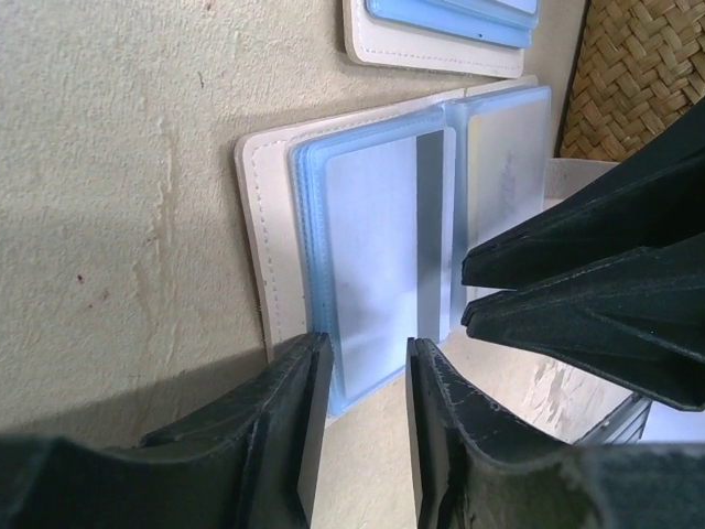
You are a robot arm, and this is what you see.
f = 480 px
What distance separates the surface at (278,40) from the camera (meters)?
0.122m
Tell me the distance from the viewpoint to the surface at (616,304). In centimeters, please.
13.4cm
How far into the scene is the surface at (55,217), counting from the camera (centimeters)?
9.9cm
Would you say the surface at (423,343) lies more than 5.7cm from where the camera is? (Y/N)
Y
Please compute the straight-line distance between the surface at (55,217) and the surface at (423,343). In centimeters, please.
9.4cm
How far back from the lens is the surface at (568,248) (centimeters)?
15.9cm
